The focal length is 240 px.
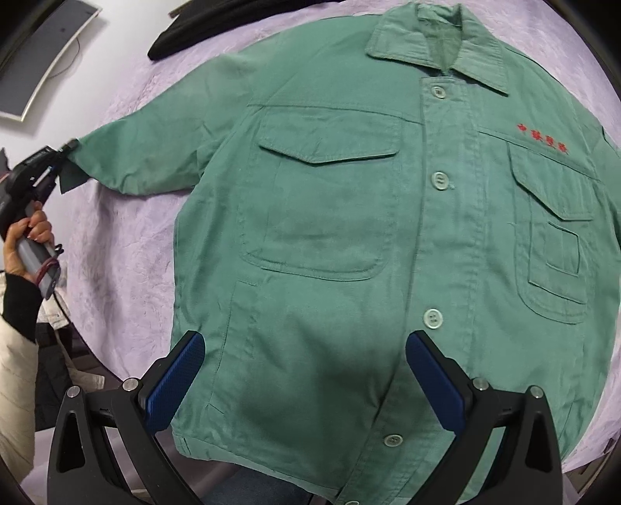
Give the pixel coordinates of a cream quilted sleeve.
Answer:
(15, 388)

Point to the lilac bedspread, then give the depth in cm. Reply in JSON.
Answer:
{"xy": [128, 217], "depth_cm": 29.2}

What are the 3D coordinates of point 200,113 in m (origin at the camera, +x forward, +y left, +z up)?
(0.250, 0.138, 0.200)

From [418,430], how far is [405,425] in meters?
0.014

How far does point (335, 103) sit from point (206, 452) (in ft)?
1.341

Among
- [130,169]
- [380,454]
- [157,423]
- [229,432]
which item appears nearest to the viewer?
[157,423]

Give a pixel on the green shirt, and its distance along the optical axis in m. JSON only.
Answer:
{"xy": [349, 232], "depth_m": 0.189}

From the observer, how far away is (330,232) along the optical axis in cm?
19.3

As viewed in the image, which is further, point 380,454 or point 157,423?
point 380,454

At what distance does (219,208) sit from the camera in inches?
8.66

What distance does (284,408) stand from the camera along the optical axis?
182 millimetres

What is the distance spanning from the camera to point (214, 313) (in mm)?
217

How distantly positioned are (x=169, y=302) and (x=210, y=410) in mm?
134

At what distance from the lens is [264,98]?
0.212 meters

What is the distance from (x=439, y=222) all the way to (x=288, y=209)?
12.8 centimetres

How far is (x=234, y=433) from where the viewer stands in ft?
0.633

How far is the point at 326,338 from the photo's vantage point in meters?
0.182

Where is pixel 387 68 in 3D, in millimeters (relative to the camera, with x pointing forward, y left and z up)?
(178, -88, 207)

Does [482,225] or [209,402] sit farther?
[209,402]

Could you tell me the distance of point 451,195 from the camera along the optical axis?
16.8 centimetres
